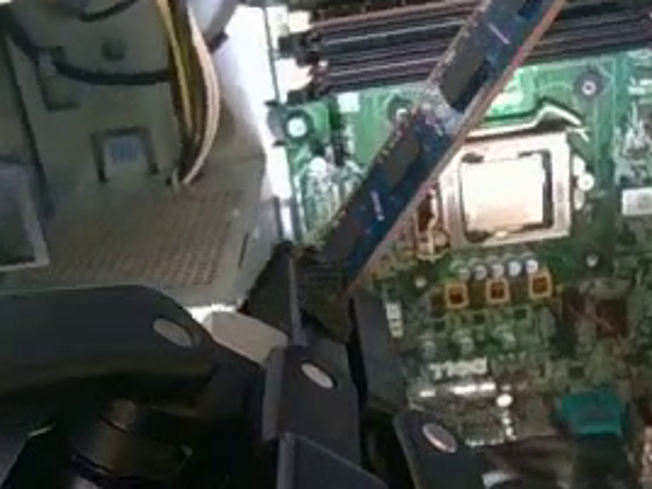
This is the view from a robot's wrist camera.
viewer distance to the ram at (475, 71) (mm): 160
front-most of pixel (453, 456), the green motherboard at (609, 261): pixel (453, 456)
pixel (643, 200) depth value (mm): 417
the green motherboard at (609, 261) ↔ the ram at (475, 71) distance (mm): 288
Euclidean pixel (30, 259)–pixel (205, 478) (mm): 184
